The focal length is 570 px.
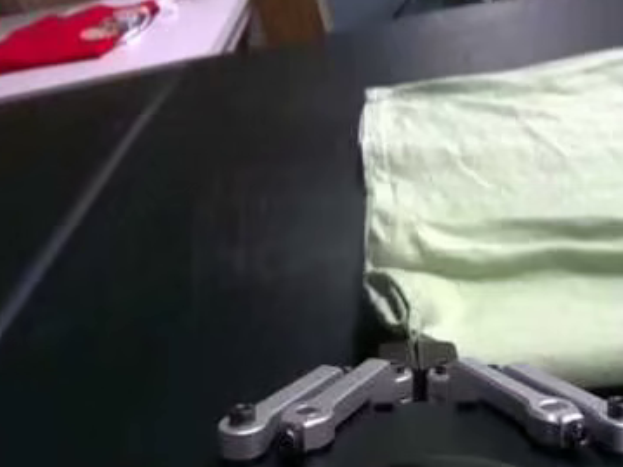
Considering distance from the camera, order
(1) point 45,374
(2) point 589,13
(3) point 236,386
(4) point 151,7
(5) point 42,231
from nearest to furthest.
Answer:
(3) point 236,386 < (1) point 45,374 < (5) point 42,231 < (2) point 589,13 < (4) point 151,7

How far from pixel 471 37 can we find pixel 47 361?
47.6cm

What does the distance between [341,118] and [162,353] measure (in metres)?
0.26

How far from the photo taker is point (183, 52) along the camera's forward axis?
79.3cm

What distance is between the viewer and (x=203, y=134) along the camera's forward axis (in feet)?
1.75

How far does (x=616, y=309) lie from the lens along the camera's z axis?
0.25 meters

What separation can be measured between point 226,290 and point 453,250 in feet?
0.44

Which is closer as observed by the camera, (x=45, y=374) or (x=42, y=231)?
(x=45, y=374)

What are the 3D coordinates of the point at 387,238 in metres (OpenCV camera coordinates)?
(0.042, 0.003, 0.311)

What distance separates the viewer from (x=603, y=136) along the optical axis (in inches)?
14.00

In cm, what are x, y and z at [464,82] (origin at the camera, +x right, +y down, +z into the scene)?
(12.8, -12.6, 46.1)

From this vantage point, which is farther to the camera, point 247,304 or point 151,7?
point 151,7

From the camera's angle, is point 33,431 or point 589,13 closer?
point 33,431

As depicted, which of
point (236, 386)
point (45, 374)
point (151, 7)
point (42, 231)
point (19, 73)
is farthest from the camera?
point (151, 7)

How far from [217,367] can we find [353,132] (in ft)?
0.79

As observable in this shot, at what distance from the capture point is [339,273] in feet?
1.07

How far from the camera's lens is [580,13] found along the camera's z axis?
0.56m

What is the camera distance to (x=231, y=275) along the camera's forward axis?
35.0 centimetres

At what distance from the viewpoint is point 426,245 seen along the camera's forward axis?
0.30 m

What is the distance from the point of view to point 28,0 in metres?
1.41

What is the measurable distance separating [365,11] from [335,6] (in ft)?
1.14

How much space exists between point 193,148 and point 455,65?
0.25 metres

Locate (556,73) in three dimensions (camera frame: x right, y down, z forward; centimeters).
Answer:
(19.9, -13.0, 43.7)
